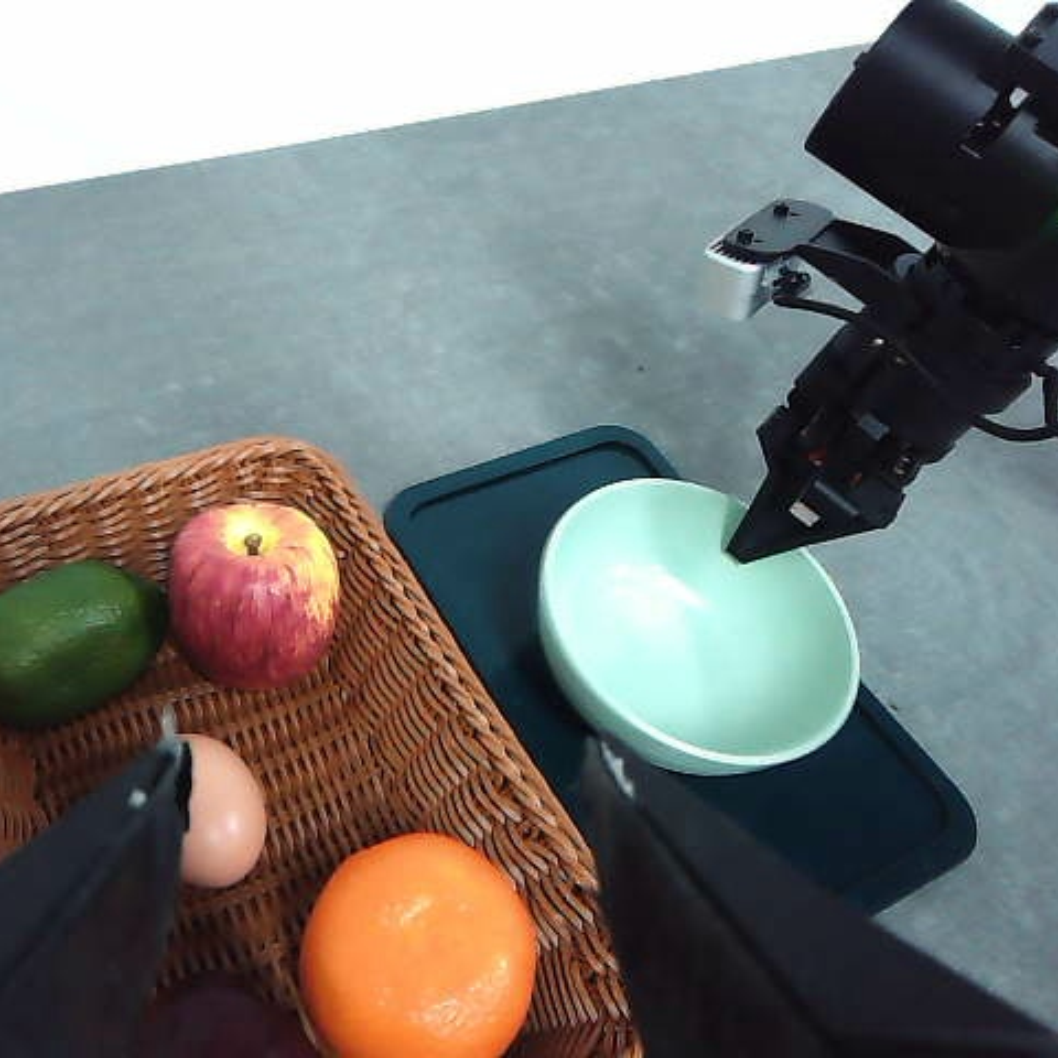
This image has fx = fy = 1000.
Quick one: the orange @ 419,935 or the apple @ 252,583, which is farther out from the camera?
Looks like the apple.
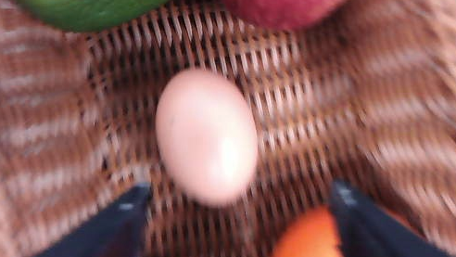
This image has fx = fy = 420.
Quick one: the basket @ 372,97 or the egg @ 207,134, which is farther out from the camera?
Looks like the basket.
